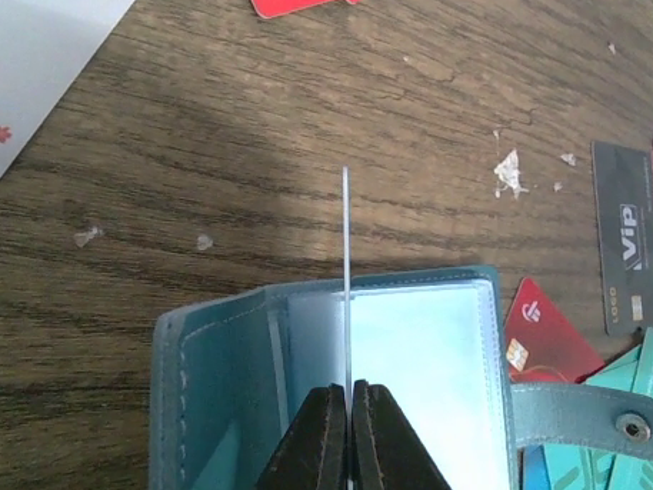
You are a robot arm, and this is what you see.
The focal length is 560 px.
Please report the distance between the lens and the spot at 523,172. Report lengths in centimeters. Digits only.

21.0

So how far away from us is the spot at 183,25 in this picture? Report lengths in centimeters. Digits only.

13.5

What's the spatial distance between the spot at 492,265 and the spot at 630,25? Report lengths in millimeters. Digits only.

172

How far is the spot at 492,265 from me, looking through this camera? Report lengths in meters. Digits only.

0.195

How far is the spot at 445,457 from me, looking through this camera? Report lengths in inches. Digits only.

6.0

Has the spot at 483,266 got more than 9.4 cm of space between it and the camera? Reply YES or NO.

YES

